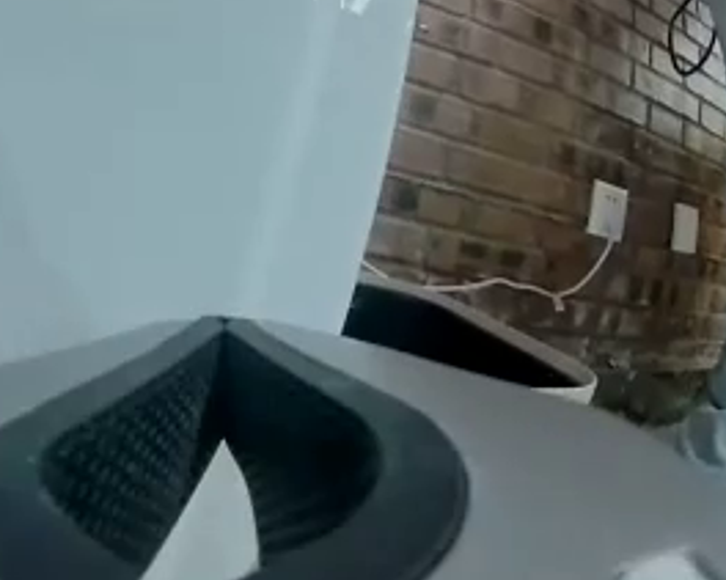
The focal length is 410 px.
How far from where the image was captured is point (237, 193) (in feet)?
0.362

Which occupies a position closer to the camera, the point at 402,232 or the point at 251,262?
the point at 251,262

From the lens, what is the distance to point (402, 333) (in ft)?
1.435

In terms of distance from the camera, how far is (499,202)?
621mm

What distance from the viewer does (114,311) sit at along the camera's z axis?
10.9 cm

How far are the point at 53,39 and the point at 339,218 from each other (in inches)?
3.92

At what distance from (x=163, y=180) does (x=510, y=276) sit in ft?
2.035

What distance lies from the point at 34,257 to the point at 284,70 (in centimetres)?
9.2

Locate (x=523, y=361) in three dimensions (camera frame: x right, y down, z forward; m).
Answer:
(0.111, 0.052, 0.314)

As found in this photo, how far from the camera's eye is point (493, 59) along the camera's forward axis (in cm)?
56.6

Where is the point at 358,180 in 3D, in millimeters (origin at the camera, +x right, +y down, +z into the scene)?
(0, -31, 121)

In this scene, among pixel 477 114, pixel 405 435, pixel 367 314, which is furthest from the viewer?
pixel 477 114

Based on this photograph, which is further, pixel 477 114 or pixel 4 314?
pixel 477 114

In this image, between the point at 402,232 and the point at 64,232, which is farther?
the point at 402,232

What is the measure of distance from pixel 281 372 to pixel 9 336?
86 mm

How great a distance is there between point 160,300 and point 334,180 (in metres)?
0.061

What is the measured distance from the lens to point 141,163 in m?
0.098

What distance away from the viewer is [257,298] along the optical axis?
0.122 metres

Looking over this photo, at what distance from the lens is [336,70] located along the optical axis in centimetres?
10.9

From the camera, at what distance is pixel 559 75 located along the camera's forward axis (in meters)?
0.616

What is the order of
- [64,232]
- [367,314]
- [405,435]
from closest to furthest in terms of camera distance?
[405,435], [64,232], [367,314]

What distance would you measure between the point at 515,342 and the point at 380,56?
0.903 feet

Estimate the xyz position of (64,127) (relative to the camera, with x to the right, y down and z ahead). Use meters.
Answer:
(-0.080, -0.039, 0.087)
